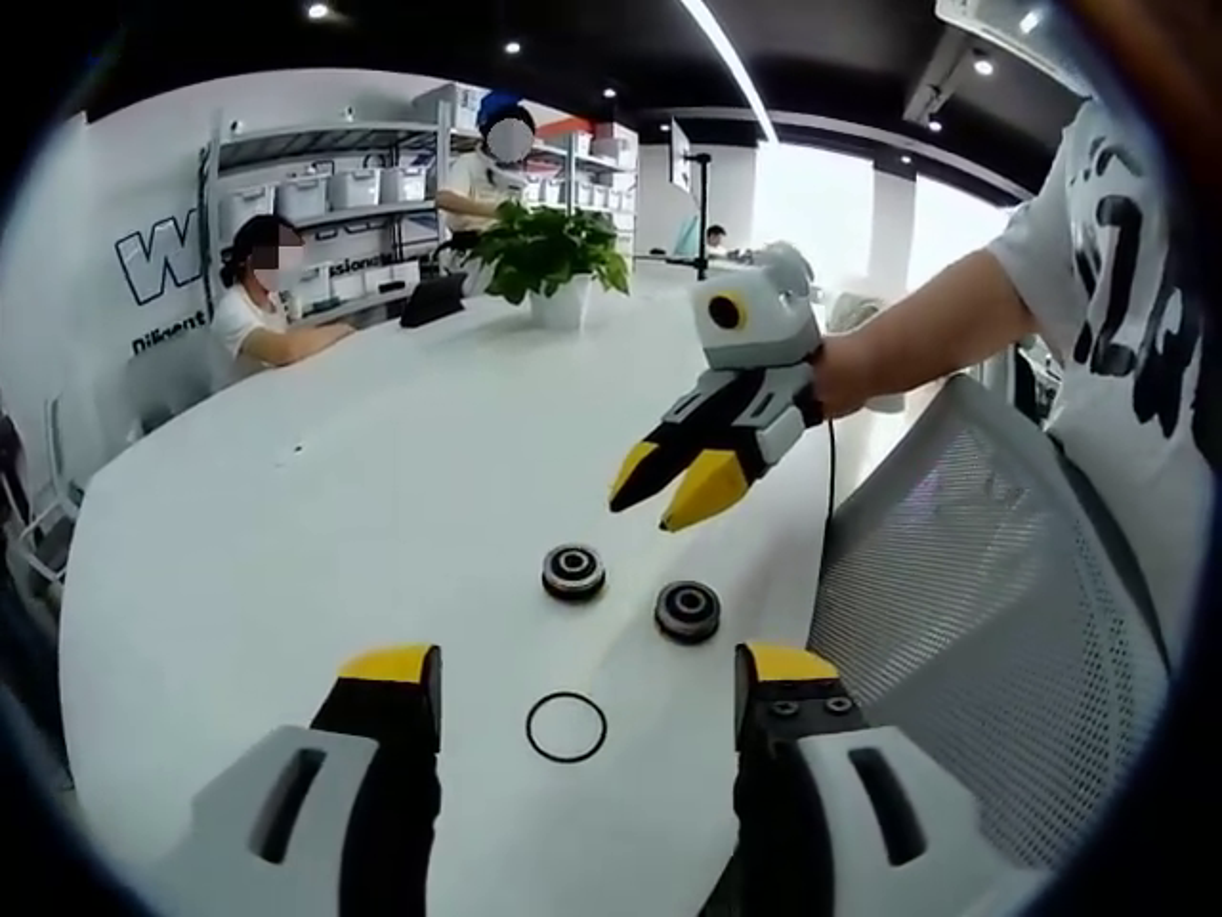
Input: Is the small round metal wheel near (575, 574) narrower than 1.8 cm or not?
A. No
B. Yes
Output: A
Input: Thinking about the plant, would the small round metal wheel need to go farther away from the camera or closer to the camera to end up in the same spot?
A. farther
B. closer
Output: A
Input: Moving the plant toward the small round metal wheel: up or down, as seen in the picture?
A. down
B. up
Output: A
